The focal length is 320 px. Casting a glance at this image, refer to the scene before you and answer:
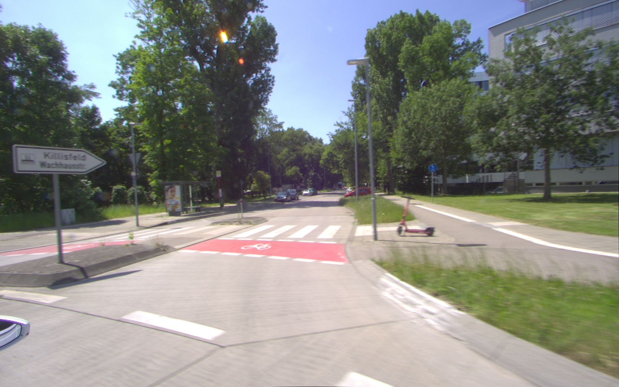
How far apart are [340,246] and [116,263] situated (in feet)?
17.7

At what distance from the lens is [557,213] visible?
1286cm

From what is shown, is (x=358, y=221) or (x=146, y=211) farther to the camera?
(x=146, y=211)

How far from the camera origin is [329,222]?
16033 millimetres

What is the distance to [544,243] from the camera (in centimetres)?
767

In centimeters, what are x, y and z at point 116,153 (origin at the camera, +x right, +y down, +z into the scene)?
(-2464, -566, 4039)

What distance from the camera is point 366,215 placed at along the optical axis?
15.0 metres

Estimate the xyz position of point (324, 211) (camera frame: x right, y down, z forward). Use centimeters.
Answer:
(113, 88, 2380)

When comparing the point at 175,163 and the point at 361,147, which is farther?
the point at 361,147

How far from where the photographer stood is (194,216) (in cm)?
2119

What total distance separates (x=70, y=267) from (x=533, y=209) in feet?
60.1

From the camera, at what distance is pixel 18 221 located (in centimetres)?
1636

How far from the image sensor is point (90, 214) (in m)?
20.6

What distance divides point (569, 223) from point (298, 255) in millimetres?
9036

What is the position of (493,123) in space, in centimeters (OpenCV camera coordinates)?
(1229, -489, 2123)

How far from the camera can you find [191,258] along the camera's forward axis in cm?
757

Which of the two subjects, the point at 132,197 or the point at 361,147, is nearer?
the point at 132,197

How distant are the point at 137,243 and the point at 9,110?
16052 mm

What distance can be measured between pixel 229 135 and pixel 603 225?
36.6 m

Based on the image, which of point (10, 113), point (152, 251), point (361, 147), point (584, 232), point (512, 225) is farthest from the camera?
point (361, 147)

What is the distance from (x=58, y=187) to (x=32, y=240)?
1110cm

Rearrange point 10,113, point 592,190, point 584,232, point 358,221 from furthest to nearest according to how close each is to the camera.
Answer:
1. point 592,190
2. point 10,113
3. point 358,221
4. point 584,232

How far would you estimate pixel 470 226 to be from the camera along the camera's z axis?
1108 centimetres
